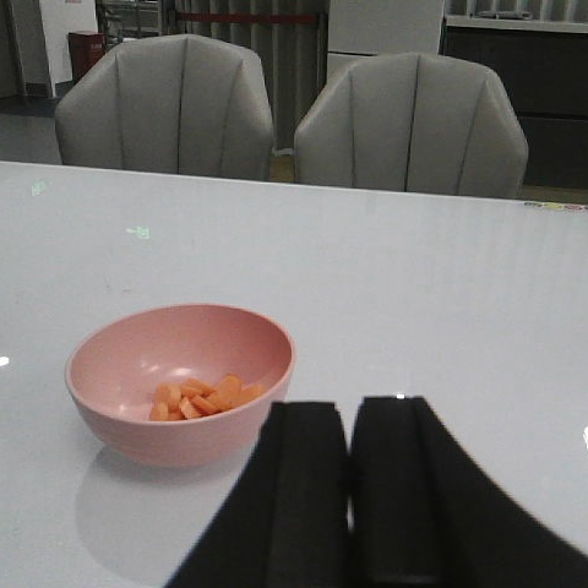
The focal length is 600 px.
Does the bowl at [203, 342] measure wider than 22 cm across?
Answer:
no
